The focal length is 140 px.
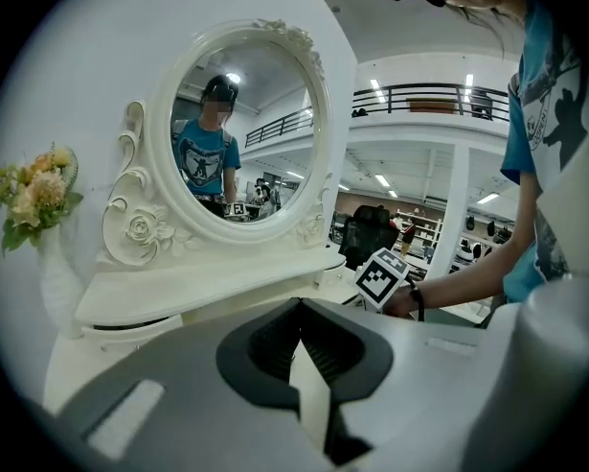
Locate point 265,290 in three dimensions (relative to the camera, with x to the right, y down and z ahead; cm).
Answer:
(-8.7, 16.5, 42.2)

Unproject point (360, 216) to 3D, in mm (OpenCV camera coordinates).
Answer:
(629, -185, 1292)

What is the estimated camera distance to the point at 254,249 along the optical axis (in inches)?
15.72

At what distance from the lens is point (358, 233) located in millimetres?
1285

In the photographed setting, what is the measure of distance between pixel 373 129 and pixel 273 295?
9.558 ft

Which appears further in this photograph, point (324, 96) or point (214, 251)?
point (324, 96)

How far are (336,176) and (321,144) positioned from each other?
181 mm

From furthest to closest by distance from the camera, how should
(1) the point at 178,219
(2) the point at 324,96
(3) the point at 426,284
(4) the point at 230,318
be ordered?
1. (2) the point at 324,96
2. (1) the point at 178,219
3. (3) the point at 426,284
4. (4) the point at 230,318

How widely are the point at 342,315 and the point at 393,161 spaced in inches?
160.07

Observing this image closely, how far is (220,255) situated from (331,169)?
1.645 feet

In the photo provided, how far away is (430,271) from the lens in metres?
1.571

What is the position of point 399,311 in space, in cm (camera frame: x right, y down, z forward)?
(18.7, 13.7, 20.8)

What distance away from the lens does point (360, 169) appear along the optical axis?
366.7cm

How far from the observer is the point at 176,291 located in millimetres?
210

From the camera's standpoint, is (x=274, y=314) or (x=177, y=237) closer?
(x=274, y=314)

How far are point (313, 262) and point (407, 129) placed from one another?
2.658 m

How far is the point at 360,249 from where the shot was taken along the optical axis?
4.124ft

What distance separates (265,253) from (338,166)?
50.1 centimetres

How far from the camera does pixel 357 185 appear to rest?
4.397 m

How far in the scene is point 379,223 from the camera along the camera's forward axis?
117.5cm

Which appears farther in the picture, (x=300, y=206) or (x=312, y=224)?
(x=312, y=224)

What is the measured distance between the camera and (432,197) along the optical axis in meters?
3.609

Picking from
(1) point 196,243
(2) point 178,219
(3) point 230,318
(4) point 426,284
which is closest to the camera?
(3) point 230,318
